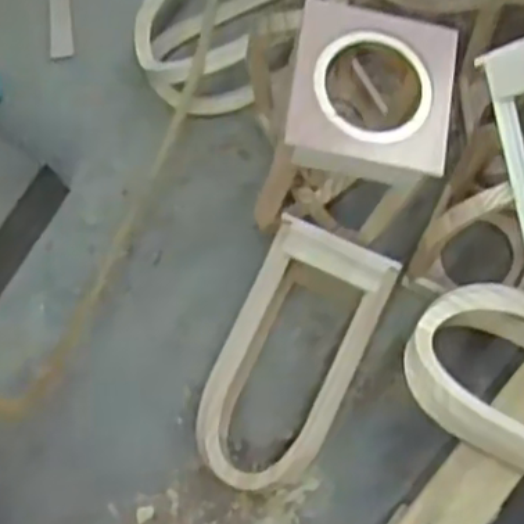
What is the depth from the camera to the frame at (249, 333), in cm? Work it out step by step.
Edges: (345, 239), (229, 486)
Actual size parallel to the image plane ≈ 26.1 cm
Size in the image = √((345 − 229)² + (486 − 239)²) = 273 px
Focal length ≈ 870 px
Depth = focal length × actual size / size in the image = 870 × 26.1 / 273 = 83.2 cm
